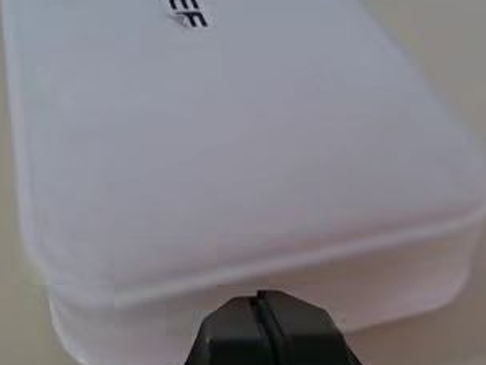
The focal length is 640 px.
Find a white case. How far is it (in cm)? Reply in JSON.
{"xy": [269, 147], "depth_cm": 10.8}
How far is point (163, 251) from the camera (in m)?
0.094
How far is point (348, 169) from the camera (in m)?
0.107
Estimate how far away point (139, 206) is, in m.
0.099
